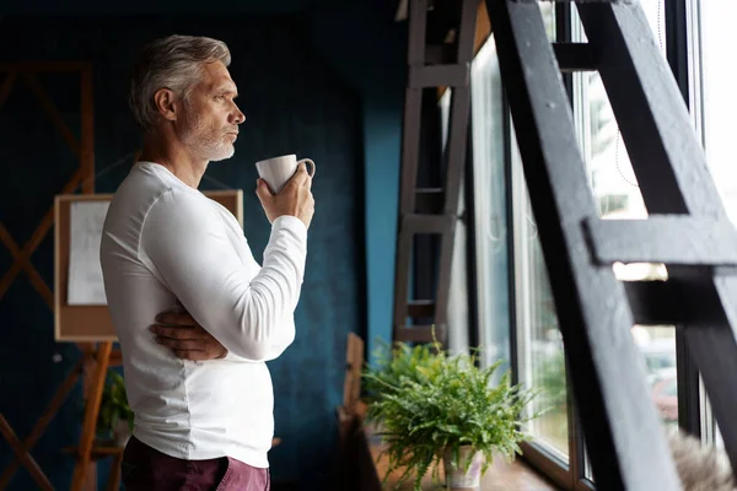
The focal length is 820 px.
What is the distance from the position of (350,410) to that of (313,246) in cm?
134

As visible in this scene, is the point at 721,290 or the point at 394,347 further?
the point at 394,347

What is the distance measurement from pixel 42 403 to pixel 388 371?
2564 mm

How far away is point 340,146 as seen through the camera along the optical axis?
527cm

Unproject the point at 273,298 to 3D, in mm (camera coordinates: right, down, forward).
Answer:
(-131, 73, 1124)

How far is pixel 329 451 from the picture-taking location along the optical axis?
5191mm

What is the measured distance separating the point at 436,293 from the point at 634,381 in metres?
3.12

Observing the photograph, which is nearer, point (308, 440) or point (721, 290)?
point (721, 290)

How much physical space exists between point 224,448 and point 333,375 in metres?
4.09

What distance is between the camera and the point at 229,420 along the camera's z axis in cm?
118

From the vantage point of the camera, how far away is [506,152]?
10.2ft

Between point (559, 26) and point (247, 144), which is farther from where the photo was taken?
point (247, 144)

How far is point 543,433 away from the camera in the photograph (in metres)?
2.90

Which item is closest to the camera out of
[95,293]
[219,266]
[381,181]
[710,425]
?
[219,266]

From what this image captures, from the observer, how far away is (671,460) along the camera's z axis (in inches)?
23.9

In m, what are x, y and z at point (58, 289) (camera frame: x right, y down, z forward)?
(-1.45, 0.20, 3.83)

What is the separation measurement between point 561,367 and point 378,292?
266 cm

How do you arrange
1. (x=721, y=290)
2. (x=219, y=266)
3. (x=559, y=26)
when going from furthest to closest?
(x=559, y=26)
(x=219, y=266)
(x=721, y=290)

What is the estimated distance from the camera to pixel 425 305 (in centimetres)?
390

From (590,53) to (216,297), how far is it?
1.86 ft

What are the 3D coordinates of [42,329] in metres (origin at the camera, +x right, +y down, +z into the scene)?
(-2.01, 0.52, 5.05)

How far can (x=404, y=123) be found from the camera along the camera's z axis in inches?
133

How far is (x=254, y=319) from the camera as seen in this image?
1100mm
